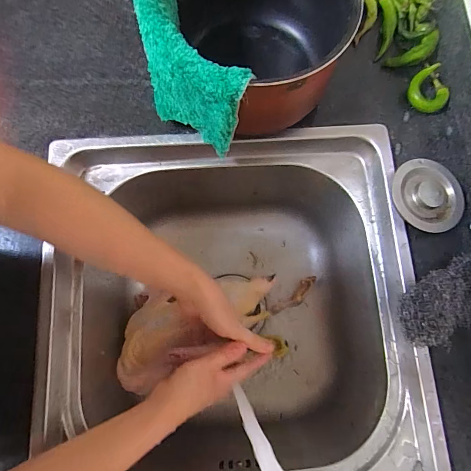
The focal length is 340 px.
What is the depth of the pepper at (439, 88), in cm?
42.0
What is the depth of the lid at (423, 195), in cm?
39.2
